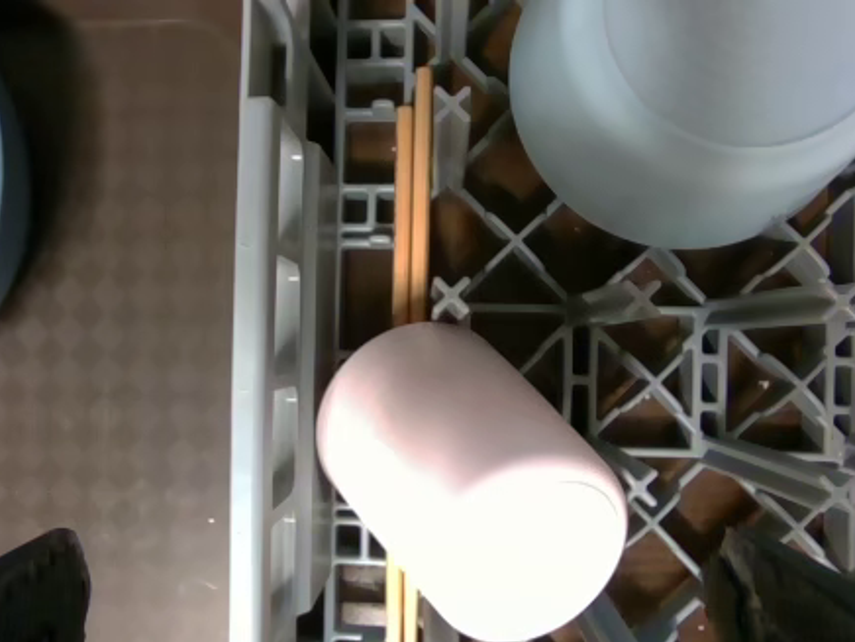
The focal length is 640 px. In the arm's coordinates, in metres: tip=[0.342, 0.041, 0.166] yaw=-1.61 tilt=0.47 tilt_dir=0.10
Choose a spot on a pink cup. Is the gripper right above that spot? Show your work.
Pink cup: at (483, 491)
Going straight down, the gripper lands at: (408, 497)
Error right in the image ≈ 0.018 m
Error up in the image ≈ 0.003 m
Image right, in the arm's axes = (cos(yaw), sin(yaw)) = (cos(-1.61), sin(-1.61)) = (-0.039, -0.999)
Image up, in the arm's axes = (-sin(yaw), cos(yaw)) = (0.999, -0.039)
Move = error right × image right + error up × image up = 0.018 × (-0.039, -0.999) + 0.003 × (0.999, -0.039) = (0.002, -0.018) m
Target = tip + move = (0.342, 0.041) + (0.002, -0.018) = (0.344, 0.023) m
Distance to move = √(0.002² + (-0.018)²) = 0.018 m
Lined up (within 0.02 m)? 0.018 < 0.02, so yes
